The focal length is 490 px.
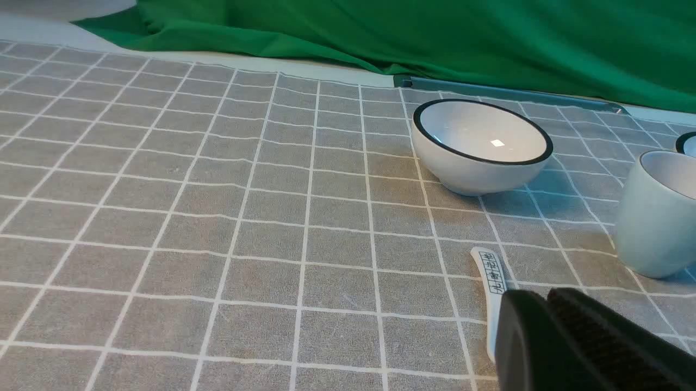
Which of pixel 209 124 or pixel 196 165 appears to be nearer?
pixel 196 165

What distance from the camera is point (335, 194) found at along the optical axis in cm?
39.7

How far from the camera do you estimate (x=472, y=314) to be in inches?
12.18

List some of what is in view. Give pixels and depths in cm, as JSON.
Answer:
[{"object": "cup", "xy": [658, 218], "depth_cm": 33.0}]

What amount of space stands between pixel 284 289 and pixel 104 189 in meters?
0.166

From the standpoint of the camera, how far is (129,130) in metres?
0.437

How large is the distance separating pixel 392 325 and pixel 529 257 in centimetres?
13.0

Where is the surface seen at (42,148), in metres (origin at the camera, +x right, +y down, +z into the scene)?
(-0.248, -0.043, 0.399)

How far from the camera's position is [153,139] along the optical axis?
1.412ft

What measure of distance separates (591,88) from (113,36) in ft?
1.989

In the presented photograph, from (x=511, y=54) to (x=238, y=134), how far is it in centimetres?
37.4

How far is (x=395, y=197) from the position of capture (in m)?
0.402

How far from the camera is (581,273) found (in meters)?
0.354

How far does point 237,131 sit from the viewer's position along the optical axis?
0.460 m

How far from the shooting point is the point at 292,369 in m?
0.263

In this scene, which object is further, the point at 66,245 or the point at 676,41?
the point at 676,41

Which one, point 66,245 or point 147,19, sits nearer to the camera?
point 66,245

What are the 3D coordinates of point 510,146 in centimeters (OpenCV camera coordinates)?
(14.0, -4.8, 42.8)
